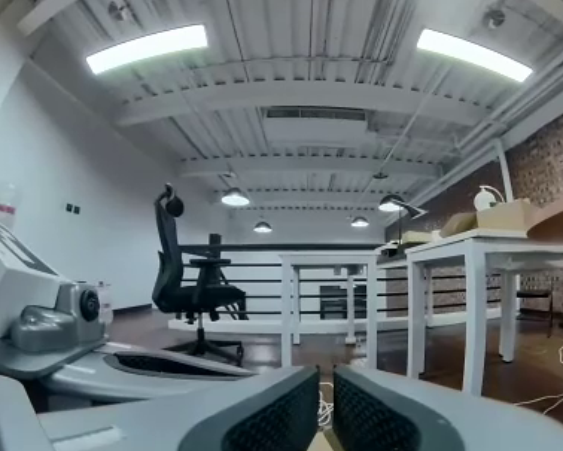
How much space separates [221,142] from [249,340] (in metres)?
3.509

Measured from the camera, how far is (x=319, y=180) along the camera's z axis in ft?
16.999

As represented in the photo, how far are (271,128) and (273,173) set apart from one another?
2.127m

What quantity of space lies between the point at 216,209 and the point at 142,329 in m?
3.851

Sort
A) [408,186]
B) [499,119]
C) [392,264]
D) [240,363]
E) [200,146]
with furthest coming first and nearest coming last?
[408,186] → [200,146] → [499,119] → [392,264] → [240,363]

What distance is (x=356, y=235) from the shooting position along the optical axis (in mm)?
5217

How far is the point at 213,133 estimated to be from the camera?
388.8cm

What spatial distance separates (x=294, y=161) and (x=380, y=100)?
2.197m

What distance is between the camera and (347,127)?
296.7cm

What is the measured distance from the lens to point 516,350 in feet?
3.021

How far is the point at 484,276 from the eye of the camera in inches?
21.27

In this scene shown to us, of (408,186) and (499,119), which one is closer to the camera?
(499,119)

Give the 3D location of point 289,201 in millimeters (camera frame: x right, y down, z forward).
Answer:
(191, -582, 5500)

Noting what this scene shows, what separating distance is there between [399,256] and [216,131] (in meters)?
3.625

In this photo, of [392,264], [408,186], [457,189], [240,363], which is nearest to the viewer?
[240,363]

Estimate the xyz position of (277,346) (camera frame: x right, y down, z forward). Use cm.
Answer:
(-6.1, 104.6, 180.0)

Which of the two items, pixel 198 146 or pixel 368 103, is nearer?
pixel 368 103

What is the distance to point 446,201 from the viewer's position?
3841 millimetres

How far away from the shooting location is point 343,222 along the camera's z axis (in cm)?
533.7

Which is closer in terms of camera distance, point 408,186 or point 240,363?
point 240,363

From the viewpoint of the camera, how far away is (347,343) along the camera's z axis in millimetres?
1729

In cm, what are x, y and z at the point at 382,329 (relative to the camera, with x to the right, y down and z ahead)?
(107.2, 112.9, 210.0)

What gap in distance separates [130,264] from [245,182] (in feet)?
10.324
